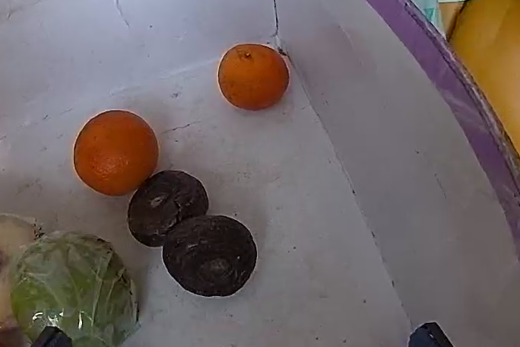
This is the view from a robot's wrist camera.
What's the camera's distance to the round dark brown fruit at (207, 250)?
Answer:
Close to 19.6 centimetres.
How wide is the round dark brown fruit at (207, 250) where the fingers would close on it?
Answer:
Somewhere near 4.0 centimetres.
